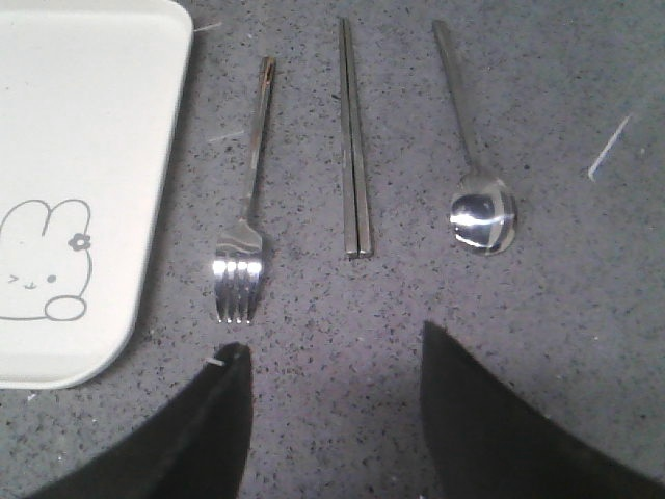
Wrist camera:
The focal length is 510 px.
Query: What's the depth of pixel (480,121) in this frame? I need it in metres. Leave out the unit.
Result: 0.324
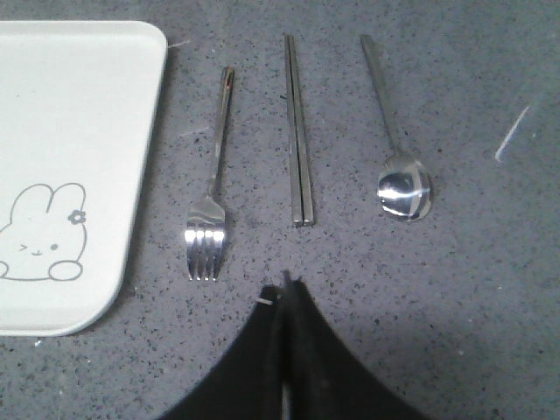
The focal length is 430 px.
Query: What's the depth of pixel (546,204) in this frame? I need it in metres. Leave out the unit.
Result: 0.292
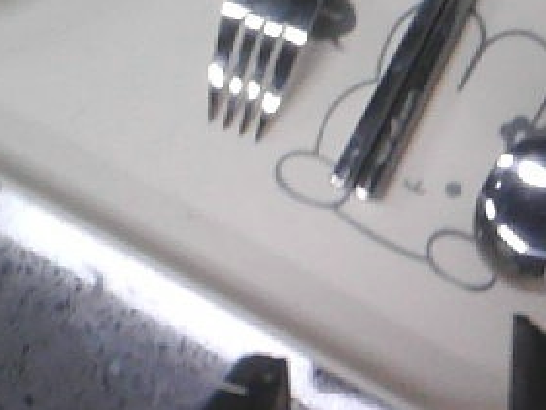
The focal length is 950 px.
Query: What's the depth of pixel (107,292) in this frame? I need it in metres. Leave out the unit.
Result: 0.277
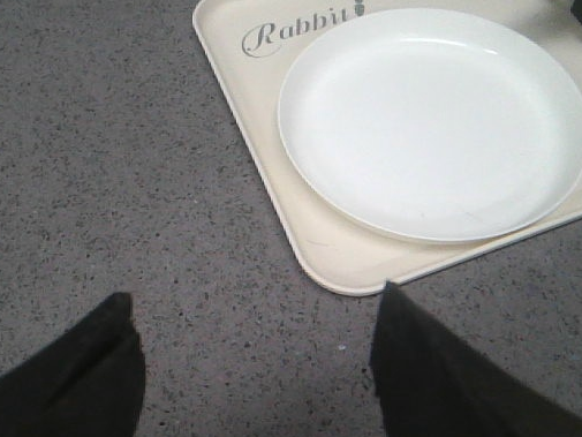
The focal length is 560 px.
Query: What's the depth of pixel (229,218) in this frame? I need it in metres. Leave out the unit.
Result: 0.333
